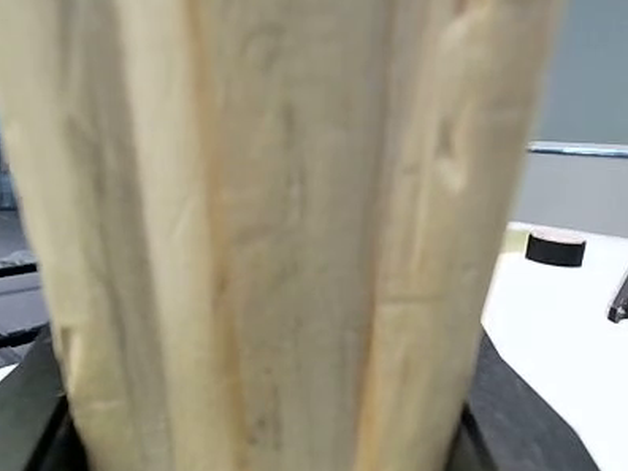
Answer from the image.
| distance from camera to the surface at <351, 468> (mm) | 61 |
| the surface at <173, 440> distance from viewpoint (mm) | 57 |
| the surface at <154, 470> camera range (mm) | 59 |
| depth reading for the surface at <297, 111> (mm) | 47 |
| depth of the surface at <509, 378> (mm) | 69 |
| 3D dist the surface at <506, 56> to the surface at <351, 468> (mm) | 50 |
| the surface at <448, 441> / the surface at <173, 440> distance (mm) | 34 |
